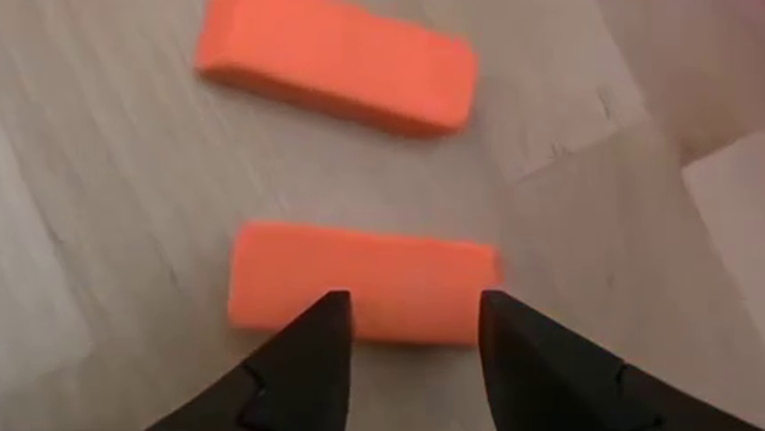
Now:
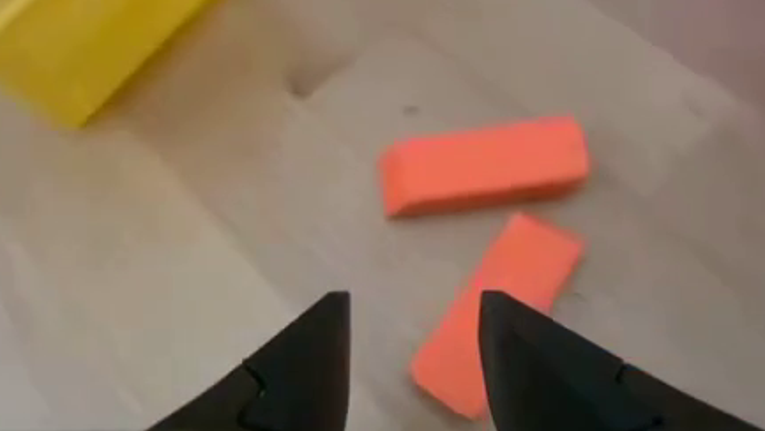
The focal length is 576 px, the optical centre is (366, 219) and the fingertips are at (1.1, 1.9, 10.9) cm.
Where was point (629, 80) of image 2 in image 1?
[555, 37]
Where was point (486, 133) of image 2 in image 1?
[366, 18]
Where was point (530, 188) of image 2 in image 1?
[390, 114]
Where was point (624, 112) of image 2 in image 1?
[532, 71]
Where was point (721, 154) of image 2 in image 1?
[606, 168]
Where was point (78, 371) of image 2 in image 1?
out of view
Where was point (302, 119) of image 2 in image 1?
out of view
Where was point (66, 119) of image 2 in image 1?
out of view
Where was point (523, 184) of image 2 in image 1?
[384, 107]
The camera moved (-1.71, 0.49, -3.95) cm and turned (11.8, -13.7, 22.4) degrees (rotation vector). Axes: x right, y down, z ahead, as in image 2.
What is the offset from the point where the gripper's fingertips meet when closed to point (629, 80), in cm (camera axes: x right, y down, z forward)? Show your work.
In image 1: (555, 37)
Lens distortion: small
Corrected for the turn = (555, 37) rotated by (-11.8, 13.7, -22.4) degrees = (636, 61)
Disparity in y = 61 - 80 = -19 px
Pixels from centre = 61 - 219 = -158 px
Depth = (focal length * move down - pixels from centre * move ahead) / disparity = (576 * 0.49 - (-158) * (-3.95)) / (-19) = (282.24 - 624.1) / (-19) = -341.86 / (-19) = 18.0 cm
Right of the camera = (x - centre x) * depth / focal length = (629 - 366) * 18.0 / 576 = 8.2 cm
Down from the camera = (y - centre y) * depth / focal length = (80 - 219) * 18.0 / 576 = -4.3 cm
From the fingertips = (right, down, depth) - fingertips = (8.2, -4.3, 18.0) - (1.1, 1.9, 10.9) = (7.1, -6.2, 7.1) cm
Between the fingers? no
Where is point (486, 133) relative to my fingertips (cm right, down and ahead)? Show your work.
In image 1: (366, 18)
Lens distortion: small
Corrected for the turn = (366, 18) rotated by (-11.8, 13.7, -22.4) degrees = (447, 128)
Disparity in x = 447 - 486 = -39 px
Pixels from centre = 447 - 366 = 81 px
Depth = (focal length * move right - pixels from centre * move ahead) / disparity = (576 * (-1.71) - 81 * (-3.95)) / (-39) = (-984.96 - (-319.95)) / (-39) = -665.01 / (-39) = 17.1 cm
Right of the camera = (x - centre x) * depth / focal length = (486 - 366) * 17.1 / 576 = 3.6 cm
Down from the camera = (y - centre y) * depth / focal length = (133 - 219) * 17.1 / 576 = -2.6 cm
From the fingertips = (right, down, depth) - fingertips = (3.6, -2.6, 17.1) - (1.1, 1.9, 10.9) = (2.5, -4.5, 6.2) cm
Between the fingers? no
